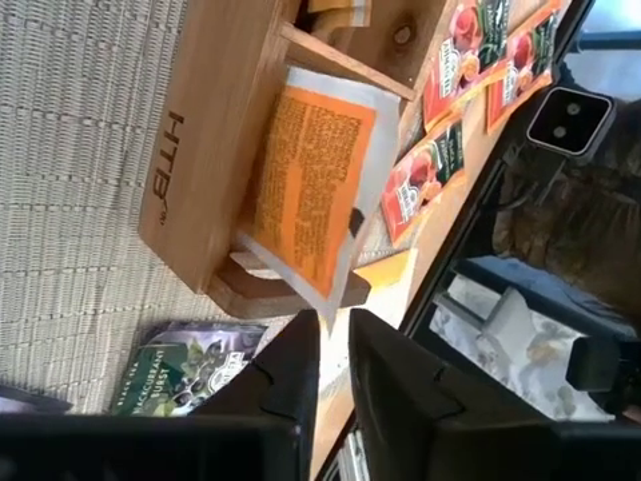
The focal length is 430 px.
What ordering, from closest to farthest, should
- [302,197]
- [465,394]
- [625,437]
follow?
[625,437], [465,394], [302,197]

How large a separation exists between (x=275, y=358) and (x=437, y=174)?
247mm

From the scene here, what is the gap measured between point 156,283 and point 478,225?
287 mm

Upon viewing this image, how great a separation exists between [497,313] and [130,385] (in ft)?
2.533

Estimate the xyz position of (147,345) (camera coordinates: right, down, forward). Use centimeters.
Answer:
(-7.8, 4.7, 18.8)

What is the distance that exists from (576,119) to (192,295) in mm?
305

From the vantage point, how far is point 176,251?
5.67 inches

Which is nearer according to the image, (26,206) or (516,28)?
(26,206)

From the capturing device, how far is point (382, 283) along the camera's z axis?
1.012 ft

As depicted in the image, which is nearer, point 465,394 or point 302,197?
point 465,394

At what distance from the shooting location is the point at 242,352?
0.238 meters

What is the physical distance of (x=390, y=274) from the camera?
312 mm

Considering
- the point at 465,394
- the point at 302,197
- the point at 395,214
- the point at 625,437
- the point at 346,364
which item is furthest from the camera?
the point at 346,364

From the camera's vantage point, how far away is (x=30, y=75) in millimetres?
118

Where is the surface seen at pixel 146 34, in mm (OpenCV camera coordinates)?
(-57, -67, 136)

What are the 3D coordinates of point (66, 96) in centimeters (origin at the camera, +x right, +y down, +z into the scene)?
(-7.8, -4.4, 12.7)

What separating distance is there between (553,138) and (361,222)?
11.64 inches

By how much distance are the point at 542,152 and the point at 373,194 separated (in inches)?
11.60

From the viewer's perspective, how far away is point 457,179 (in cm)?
31.8

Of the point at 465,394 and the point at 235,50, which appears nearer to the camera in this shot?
the point at 465,394

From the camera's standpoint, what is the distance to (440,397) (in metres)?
0.062

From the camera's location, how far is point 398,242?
301 millimetres

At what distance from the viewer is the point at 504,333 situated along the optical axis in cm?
83.8
